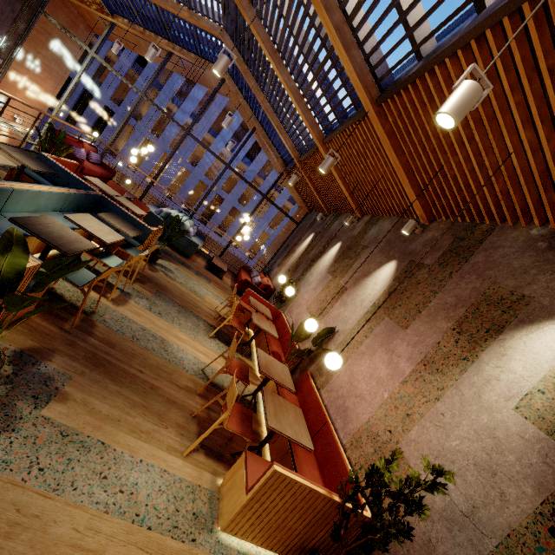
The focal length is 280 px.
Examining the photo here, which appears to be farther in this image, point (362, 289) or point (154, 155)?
point (154, 155)

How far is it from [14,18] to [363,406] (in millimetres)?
15263

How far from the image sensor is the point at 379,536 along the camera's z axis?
6.76 feet

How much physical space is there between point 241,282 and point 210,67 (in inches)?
328

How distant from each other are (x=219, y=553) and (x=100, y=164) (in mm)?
11416

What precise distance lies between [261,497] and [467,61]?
4451 mm

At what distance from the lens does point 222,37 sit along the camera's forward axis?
815 centimetres

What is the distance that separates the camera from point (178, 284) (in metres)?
6.61

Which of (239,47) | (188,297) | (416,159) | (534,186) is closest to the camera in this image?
(534,186)

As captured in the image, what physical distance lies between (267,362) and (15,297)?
10.0 feet

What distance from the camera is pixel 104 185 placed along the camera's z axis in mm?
6520

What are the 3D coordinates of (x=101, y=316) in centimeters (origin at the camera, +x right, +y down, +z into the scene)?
(-239, 54, 378)

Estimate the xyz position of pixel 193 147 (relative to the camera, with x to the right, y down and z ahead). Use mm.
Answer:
(-8024, -12432, 26609)

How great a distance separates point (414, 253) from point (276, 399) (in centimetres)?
320

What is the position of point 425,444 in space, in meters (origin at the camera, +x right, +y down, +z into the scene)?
(1.43, 1.61, 2.68)

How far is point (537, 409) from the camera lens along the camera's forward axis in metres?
2.17

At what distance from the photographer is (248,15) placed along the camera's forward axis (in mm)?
5875

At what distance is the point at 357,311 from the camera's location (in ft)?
16.1

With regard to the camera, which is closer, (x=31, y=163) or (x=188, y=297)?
(x=31, y=163)

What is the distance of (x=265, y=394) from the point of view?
332 cm

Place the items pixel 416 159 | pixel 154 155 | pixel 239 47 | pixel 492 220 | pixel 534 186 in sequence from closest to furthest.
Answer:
1. pixel 534 186
2. pixel 492 220
3. pixel 416 159
4. pixel 239 47
5. pixel 154 155

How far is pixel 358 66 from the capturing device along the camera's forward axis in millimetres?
3988
